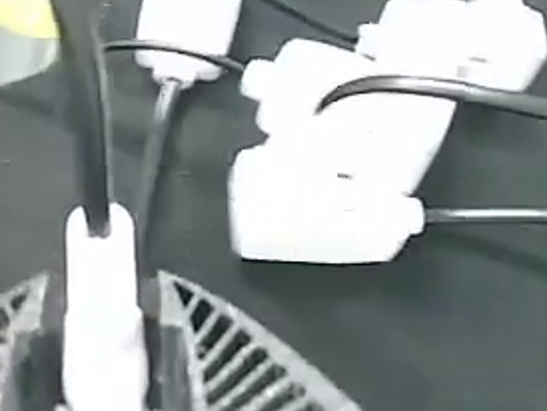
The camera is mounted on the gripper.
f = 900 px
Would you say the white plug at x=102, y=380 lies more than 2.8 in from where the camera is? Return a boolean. True
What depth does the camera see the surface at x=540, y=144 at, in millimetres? Approximately 321 mm
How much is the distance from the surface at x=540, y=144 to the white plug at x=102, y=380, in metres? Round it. Approximately 0.23 m
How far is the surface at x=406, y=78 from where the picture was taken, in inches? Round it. Approximately 9 in
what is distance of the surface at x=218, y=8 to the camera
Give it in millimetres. Approximately 311 mm
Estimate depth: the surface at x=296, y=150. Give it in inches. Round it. Approximately 10 in
